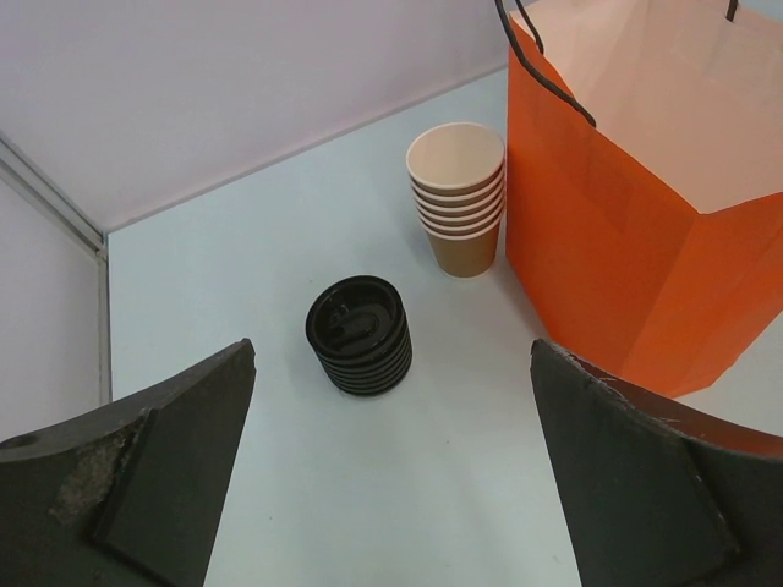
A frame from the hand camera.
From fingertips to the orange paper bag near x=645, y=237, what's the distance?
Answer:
Around 17cm.
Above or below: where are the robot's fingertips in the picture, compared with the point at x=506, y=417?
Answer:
Above.
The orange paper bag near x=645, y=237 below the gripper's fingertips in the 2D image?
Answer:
No.
